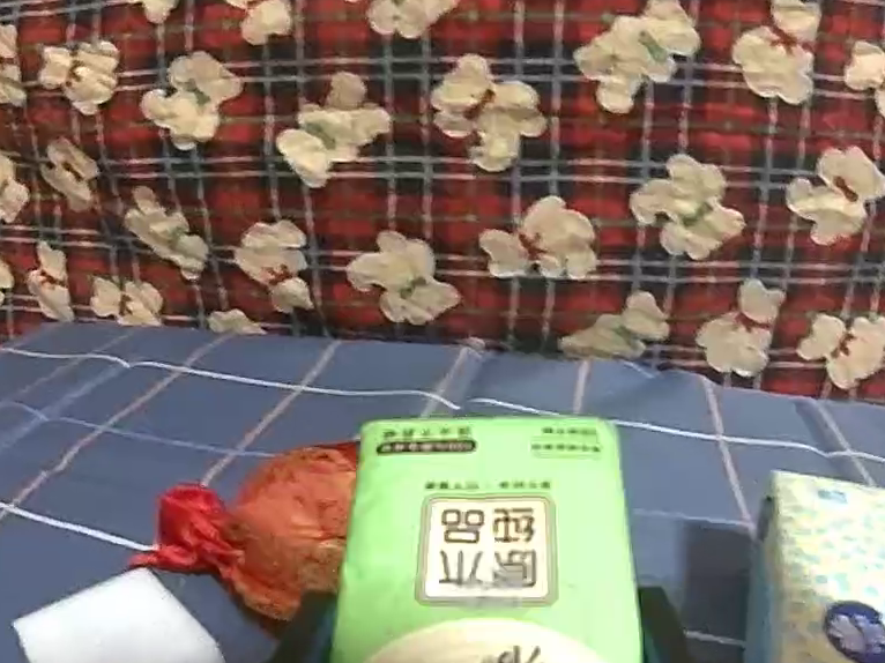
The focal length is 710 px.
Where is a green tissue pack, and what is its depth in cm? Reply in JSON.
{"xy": [488, 657], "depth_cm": 10.0}
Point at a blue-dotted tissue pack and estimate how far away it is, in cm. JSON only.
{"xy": [853, 595], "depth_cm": 19.6}
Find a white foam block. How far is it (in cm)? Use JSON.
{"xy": [114, 652], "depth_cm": 18.7}
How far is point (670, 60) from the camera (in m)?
0.393
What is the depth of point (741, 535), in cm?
32.3
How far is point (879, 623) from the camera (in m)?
0.183
